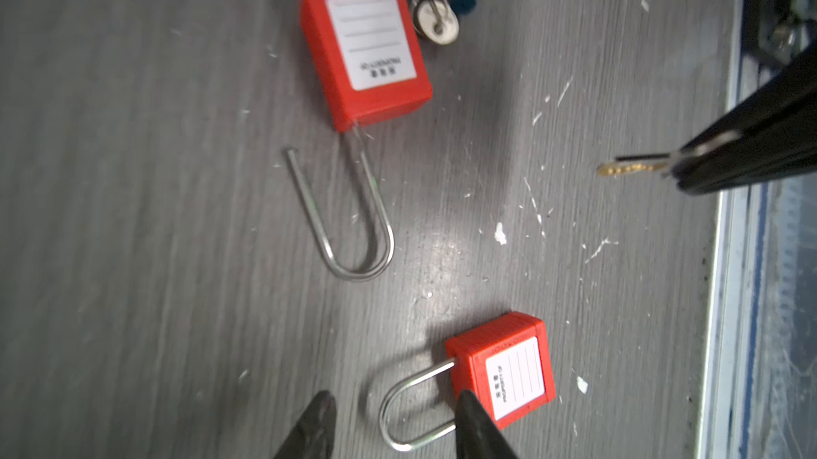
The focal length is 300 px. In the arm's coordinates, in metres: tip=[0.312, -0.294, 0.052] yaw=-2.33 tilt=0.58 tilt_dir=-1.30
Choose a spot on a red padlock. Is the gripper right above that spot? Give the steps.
Red padlock: at (497, 362)
Where the gripper would land: (359, 361)
Gap right in the picture ≈ 0.059 m
Gap up in the picture ≈ -0.002 m
Picture right, in the arm's axes = (cos(yaw), sin(yaw)) = (cos(-2.33), sin(-2.33)) = (-0.688, -0.725)
Picture up, in the arm's axes = (-sin(yaw), cos(yaw)) = (0.725, -0.688)
Move = gap right × picture right + gap up × picture up = 0.059 × (-0.688, -0.725) + (-0.002) × (0.725, -0.688) = (-0.042, -0.041) m
Goal = tip + move = (0.312, -0.294) + (-0.042, -0.041) = (0.270, -0.335) m
Length of the move = √((-0.042)² + (-0.041)²) = 0.059 m
Lined up (within 0.02 m)? 0.059 ≥ 0.02, so no
